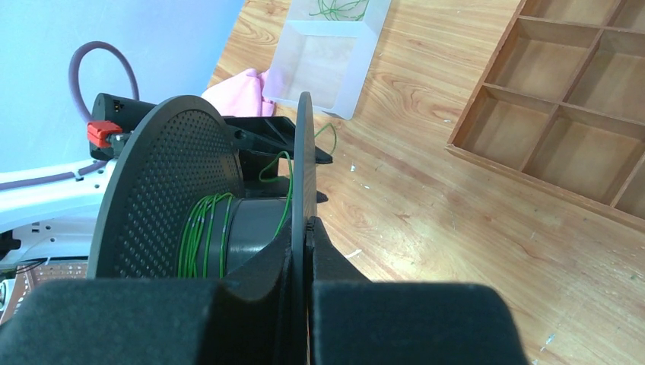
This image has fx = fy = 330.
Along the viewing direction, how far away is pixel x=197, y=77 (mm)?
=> 830
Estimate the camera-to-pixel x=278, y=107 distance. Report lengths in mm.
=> 656
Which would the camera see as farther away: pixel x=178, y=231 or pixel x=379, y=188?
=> pixel x=379, y=188
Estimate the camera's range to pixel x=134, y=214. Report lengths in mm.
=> 123
